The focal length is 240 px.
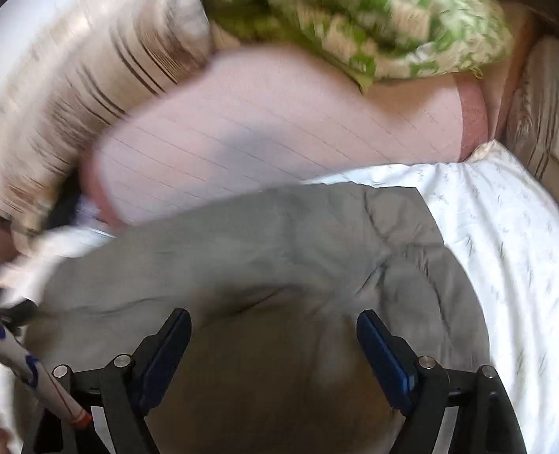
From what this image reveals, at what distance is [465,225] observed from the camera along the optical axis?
22.7 centimetres

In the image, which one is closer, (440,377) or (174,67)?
(440,377)

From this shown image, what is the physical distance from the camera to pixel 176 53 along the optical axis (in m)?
0.251

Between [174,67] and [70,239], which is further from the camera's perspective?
[70,239]

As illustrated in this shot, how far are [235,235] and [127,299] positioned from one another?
93 mm

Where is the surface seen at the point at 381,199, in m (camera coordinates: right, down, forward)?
(0.077, -0.022, 0.171)

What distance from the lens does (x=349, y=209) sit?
0.530 feet

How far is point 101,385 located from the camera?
1.88 inches

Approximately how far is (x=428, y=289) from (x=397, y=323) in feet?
0.110

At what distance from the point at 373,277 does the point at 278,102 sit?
0.262 m

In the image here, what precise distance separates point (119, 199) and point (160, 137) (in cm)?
13.9

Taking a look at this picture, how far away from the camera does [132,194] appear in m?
0.353

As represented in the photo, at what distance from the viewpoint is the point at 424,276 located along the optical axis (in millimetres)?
132

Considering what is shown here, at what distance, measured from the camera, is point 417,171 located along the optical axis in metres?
0.311

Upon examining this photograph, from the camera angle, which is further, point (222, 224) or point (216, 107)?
point (216, 107)

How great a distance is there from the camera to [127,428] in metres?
0.035

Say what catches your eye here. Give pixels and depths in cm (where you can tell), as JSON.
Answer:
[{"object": "grey padded jacket", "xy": [239, 257], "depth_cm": 15.2}, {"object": "white sheet", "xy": [514, 249]}, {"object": "bundled green-and-white blanket", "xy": [357, 21]}]

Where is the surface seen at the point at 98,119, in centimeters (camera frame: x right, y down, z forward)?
(-29.8, -18.8, 29.0)
